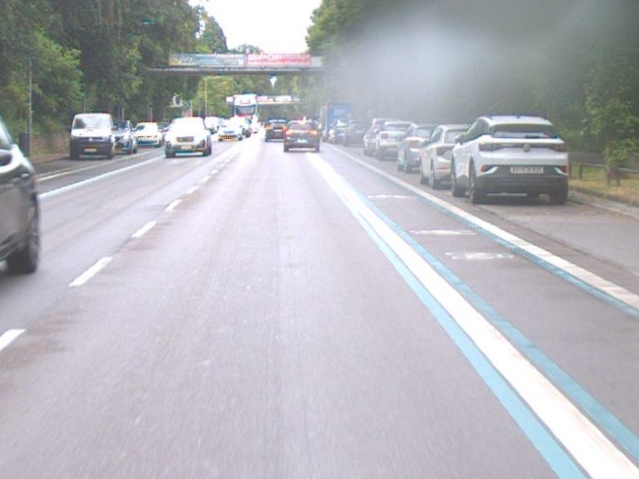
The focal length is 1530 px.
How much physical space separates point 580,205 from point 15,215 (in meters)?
15.8

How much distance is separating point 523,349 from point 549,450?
120 inches

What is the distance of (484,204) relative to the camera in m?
28.3

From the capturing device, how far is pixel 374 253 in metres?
17.9

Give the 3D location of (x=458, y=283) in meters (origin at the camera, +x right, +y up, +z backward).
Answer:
(1.34, -0.40, -14.74)

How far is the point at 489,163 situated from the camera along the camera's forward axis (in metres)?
28.7

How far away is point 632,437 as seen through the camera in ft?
25.0

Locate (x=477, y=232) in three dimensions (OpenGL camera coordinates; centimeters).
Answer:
(217, 9, -2109)

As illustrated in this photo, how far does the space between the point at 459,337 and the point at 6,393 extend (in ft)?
11.3

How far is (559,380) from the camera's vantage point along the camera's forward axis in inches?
363

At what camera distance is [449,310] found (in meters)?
12.6

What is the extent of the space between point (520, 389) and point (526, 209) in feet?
59.4

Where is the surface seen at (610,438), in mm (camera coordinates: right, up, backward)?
(1416, -921, -7536)

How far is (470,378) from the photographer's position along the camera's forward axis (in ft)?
30.4

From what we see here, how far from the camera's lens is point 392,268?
52.4 feet

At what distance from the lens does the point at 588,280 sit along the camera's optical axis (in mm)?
15030
